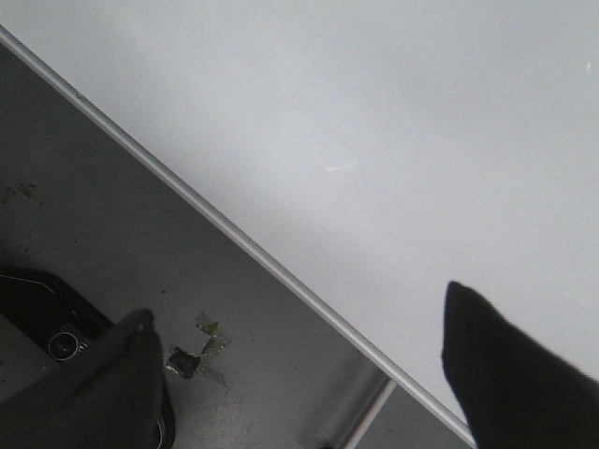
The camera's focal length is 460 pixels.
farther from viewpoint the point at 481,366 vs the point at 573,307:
the point at 573,307
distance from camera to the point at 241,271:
112 cm
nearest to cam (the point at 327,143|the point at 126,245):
the point at 327,143
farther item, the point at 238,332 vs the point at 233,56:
the point at 238,332
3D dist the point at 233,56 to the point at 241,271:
81 cm
